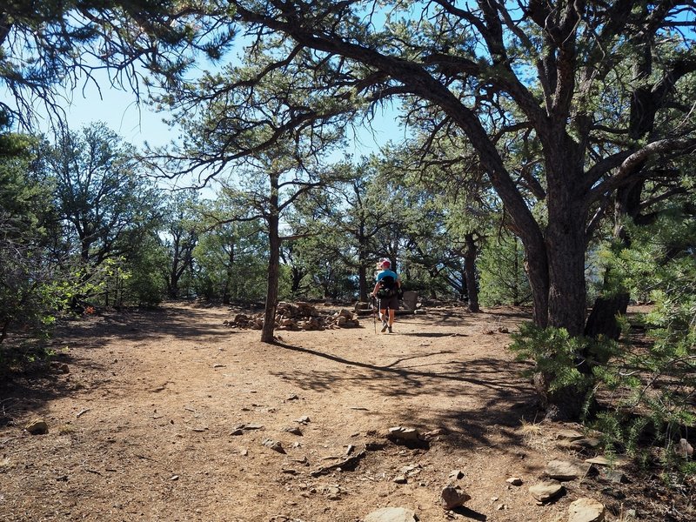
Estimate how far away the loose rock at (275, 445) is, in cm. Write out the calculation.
Opposite edges: (263, 441), (285, 451)
Physical span ~ 24.1 cm
Apparent span = sqrt((285 - 263)**2 + (451 - 441)**2) = 24 px
Focal length ~ 460 px
Distance from the camera = focal length * physical span / apparent span = 460 * 24.1 / 24 = 461.9 cm
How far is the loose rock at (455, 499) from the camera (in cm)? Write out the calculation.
Opposite edges: (440, 497), (470, 497)
Physical span ~ 23.1 cm
Apparent span = 470 - 440 = 30 px
Distance from the camera = focal length * physical span / apparent span = 460 * 23.1 / 30 = 354.2 cm
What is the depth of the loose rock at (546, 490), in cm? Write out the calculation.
Opposite edges: (532, 497), (561, 483)
Physical span ~ 25.0 cm
Apparent span = sqrt((561 - 532)**2 + (497 - 483)**2) = 32 px
Distance from the camera = focal length * physical span / apparent span = 460 * 25.0 / 32 = 359.4 cm
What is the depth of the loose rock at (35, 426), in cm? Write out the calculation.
Opposite edges: (25, 427), (48, 427)
Physical span ~ 21.9 cm
Apparent span = 48 - 25 = 23 px
Distance from the camera = focal length * physical span / apparent span = 460 * 21.9 / 23 = 438.0 cm
